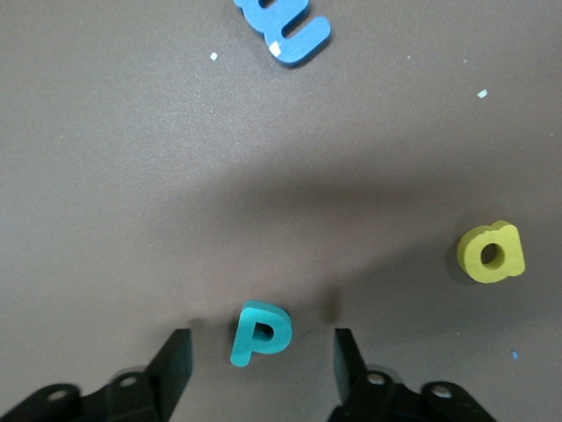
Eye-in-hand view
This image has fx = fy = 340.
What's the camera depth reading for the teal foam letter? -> approximately 158 millimeters
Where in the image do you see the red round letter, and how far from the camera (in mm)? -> not in this picture
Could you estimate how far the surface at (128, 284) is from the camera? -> approximately 159 millimeters
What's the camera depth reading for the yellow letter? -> approximately 151 millimeters
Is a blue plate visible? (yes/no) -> no
